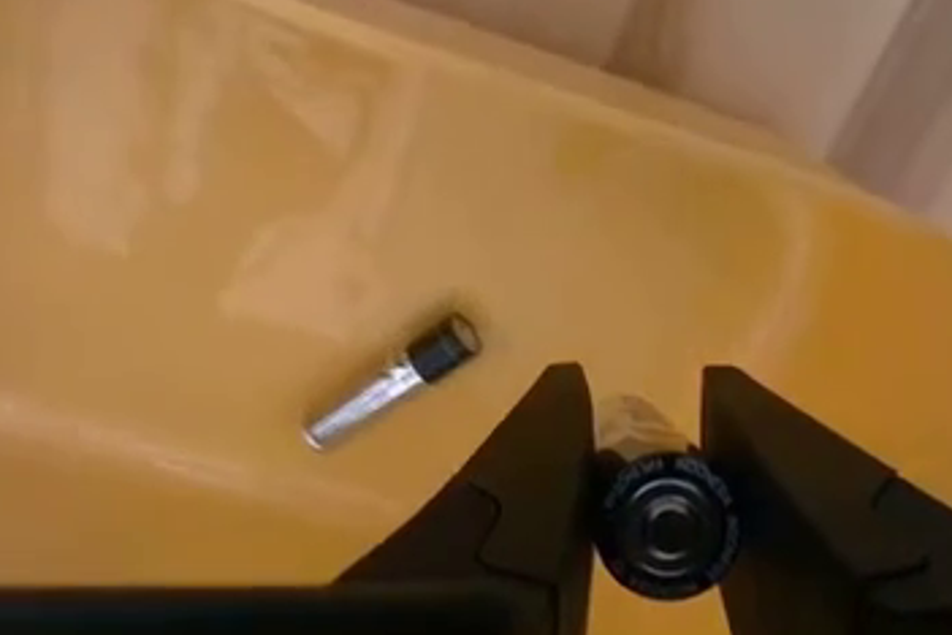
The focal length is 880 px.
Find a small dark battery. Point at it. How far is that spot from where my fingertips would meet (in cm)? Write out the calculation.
Where the fingertips would meet: at (645, 412), depth: about 11.0 cm
Small dark battery: at (668, 535), depth: about 8.2 cm
Forward = object depth - fingertip depth = 8.2 - 11.0 = -2.8 cm
Right of the fingertips: about 0.0 cm
Down from the fingertips: about 0.7 cm
Distance = sqrt(forward^2 + right^2 + down^2) = sqrt((-2.8)^2 + 0.0^2 + 0.7^2) = 2.9 cm
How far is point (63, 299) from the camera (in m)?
0.189
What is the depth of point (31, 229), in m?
0.181
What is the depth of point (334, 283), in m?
0.191
